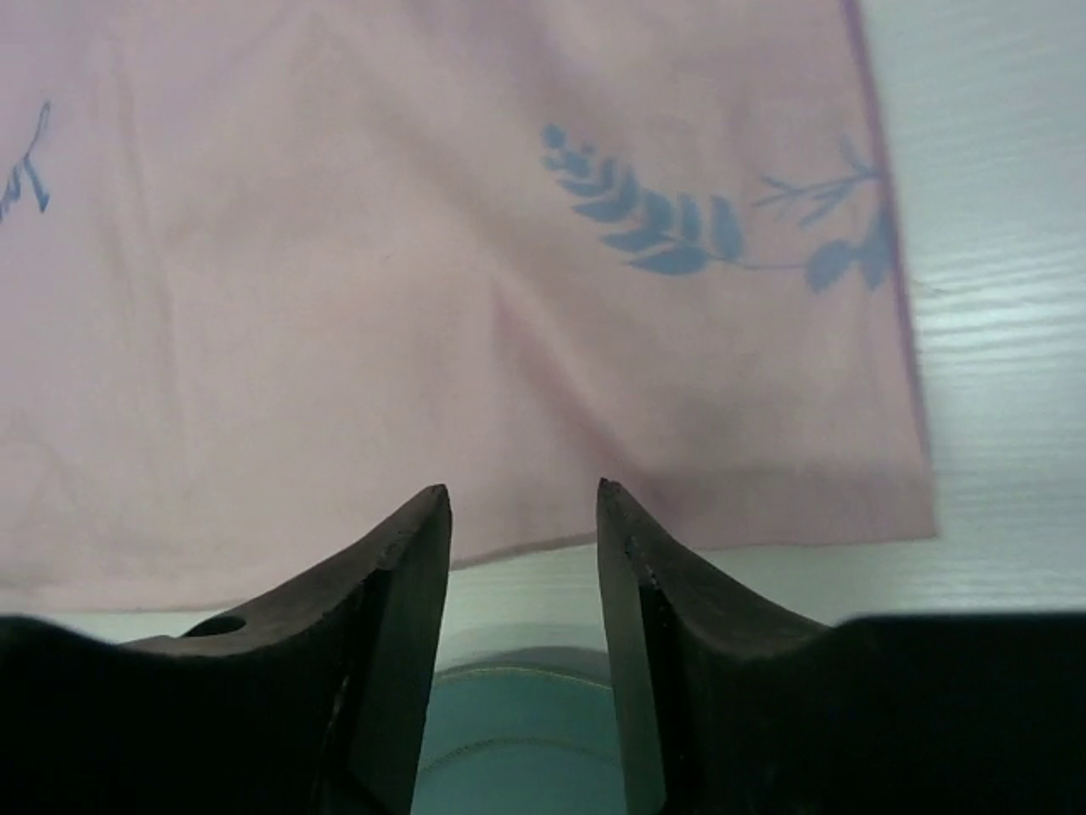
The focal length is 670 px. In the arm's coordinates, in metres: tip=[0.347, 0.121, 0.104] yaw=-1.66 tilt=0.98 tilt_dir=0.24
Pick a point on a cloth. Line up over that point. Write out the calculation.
Cloth: pixel (341, 255)
Going straight down, the gripper lands at: (627, 478)
Error right in the picture ≈ -0.111 m
Error up in the picture ≈ 0.082 m
Picture right, in the arm's axes = (cos(yaw), sin(yaw)) = (cos(-1.66), sin(-1.66)) = (-0.089, -0.996)
Picture up, in the arm's axes = (-sin(yaw), cos(yaw)) = (0.996, -0.089)
Move = error right * picture right + error up * picture up = -0.111 * (-0.089, -0.996) + 0.082 * (0.996, -0.089) = (0.092, 0.103) m
New position = tip + move = (0.347, 0.121) + (0.092, 0.103) = (0.439, 0.224) m
Length of the move = sqrt(0.092^2 + 0.103^2) = 0.138 m
Already lined up (within 0.02 m)? 0.138 >= 0.02, so no
